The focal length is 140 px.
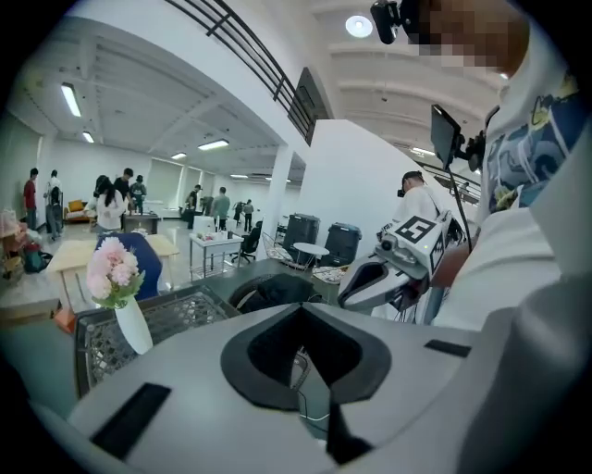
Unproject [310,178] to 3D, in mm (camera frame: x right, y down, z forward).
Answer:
(313, -1328, 3061)

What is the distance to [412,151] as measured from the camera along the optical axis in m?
4.557

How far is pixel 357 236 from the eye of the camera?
7.306 feet

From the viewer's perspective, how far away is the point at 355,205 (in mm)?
2788

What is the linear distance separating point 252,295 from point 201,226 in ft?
13.438

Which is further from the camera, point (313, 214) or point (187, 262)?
point (313, 214)

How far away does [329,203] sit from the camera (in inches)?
116.06

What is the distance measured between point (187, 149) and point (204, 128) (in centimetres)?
186.5

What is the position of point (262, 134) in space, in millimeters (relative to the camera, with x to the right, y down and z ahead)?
(-703, -2068, 2441)

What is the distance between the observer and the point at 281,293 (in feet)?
2.450

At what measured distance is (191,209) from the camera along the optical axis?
12.405 ft

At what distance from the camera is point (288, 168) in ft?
8.313

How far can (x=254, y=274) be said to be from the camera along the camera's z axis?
6.683ft

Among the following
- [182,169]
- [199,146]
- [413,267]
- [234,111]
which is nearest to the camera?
[413,267]

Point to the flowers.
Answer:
[114, 268]

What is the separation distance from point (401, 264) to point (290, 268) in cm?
240.2

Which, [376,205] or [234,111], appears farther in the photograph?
[376,205]

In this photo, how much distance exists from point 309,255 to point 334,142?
262.2 centimetres
